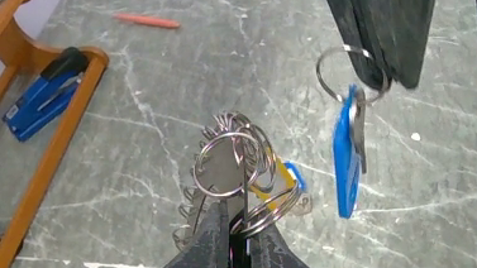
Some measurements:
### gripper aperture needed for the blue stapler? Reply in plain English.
5.3 cm wide.

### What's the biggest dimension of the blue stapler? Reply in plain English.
It's 15.1 cm long.

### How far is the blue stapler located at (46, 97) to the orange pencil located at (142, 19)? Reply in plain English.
approx 20.6 cm

